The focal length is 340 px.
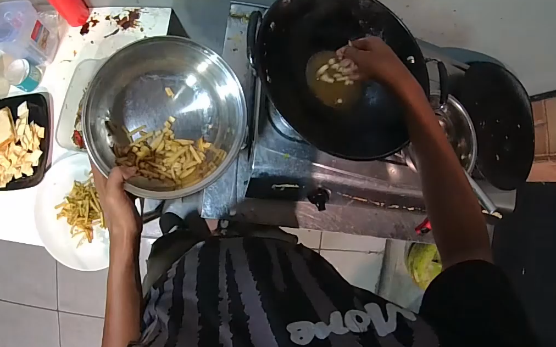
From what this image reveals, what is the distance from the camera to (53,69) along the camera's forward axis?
65.3 centimetres

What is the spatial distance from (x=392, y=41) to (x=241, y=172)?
40.6 cm

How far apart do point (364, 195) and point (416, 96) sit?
0.287 metres

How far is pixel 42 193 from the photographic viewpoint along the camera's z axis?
61.1cm

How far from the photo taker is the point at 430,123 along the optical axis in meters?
0.401

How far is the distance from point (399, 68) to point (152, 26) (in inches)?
22.13

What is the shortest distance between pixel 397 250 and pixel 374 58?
1.247 meters

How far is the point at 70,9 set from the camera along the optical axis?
60.3 centimetres

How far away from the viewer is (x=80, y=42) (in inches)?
26.36

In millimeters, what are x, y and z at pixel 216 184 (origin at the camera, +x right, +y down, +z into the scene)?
(-127, 22, 698)

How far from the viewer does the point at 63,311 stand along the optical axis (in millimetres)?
1255

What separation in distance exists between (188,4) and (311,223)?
0.573m

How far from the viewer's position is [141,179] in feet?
1.584

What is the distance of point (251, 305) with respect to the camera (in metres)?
0.291

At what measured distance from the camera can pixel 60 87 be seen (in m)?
0.658

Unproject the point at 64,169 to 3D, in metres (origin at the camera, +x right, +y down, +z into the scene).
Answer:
(-0.460, -0.021, 0.632)

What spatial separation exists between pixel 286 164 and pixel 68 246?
498 mm

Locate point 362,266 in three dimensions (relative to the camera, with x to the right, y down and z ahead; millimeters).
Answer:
(424, 440, 1582)
